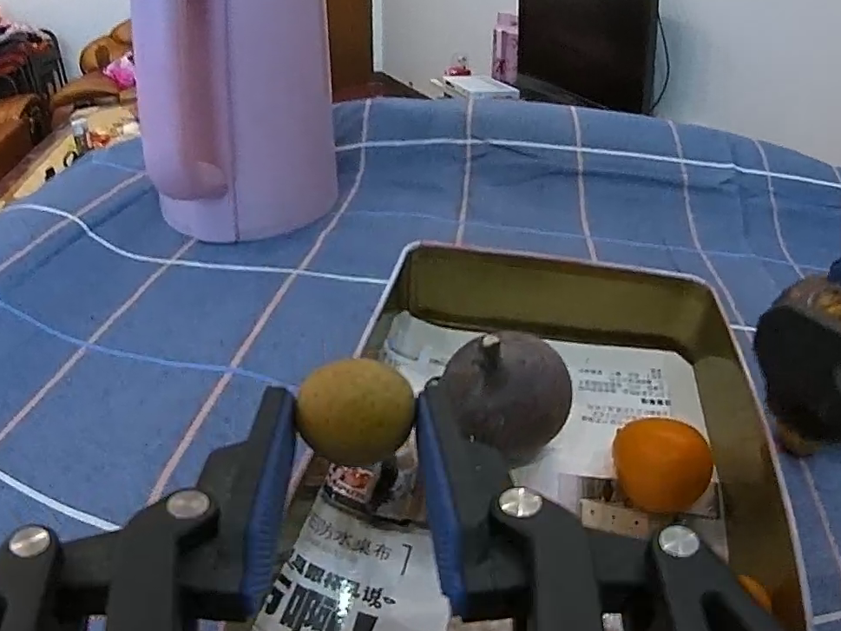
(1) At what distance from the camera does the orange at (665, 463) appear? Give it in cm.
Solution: 14.6
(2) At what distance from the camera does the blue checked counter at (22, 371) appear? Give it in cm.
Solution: 22.5
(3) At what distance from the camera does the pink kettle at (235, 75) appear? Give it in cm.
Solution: 29.6
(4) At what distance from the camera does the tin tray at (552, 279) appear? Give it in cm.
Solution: 23.3
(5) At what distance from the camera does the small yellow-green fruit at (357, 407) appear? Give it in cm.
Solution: 10.8
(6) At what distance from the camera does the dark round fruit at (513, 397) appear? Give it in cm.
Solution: 16.7
